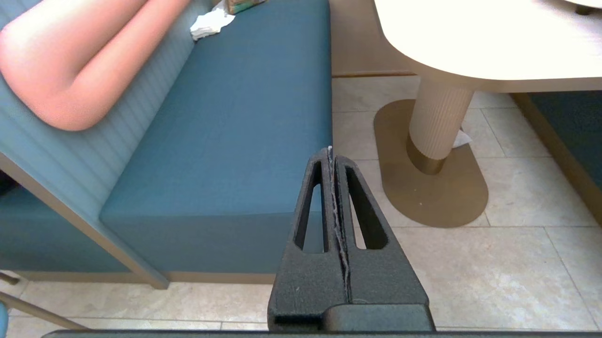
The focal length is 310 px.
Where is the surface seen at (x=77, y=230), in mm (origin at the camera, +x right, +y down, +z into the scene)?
(-491, 128, 678)

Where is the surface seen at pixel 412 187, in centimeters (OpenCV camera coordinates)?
(41.5, 5.4, 112.9)

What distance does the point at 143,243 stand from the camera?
731 millimetres

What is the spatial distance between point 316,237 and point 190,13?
91.7 cm

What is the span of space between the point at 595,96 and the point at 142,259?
1.450 metres

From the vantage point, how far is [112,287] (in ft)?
3.194

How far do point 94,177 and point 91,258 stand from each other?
11.40 inches

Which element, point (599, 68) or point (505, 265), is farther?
point (505, 265)

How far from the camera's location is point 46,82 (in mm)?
500

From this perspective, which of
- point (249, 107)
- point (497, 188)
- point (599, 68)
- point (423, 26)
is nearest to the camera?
point (599, 68)

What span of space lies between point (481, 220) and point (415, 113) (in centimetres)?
43.5

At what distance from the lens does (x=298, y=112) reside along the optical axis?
801mm

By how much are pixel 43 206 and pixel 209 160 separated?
36.2cm

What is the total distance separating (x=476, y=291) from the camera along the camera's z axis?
2.927ft

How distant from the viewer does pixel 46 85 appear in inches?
19.72

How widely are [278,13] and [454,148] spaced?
880 mm

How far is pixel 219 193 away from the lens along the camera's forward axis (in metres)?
0.652

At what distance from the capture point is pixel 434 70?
39.2cm

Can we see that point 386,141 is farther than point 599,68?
Yes

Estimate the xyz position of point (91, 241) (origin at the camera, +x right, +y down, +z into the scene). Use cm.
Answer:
(-48.6, 16.2, 71.6)

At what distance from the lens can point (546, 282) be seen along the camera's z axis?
0.890 meters

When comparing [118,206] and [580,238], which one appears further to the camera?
[580,238]

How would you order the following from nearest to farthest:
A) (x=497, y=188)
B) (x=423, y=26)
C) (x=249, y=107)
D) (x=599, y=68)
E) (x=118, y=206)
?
(x=599, y=68)
(x=423, y=26)
(x=118, y=206)
(x=249, y=107)
(x=497, y=188)
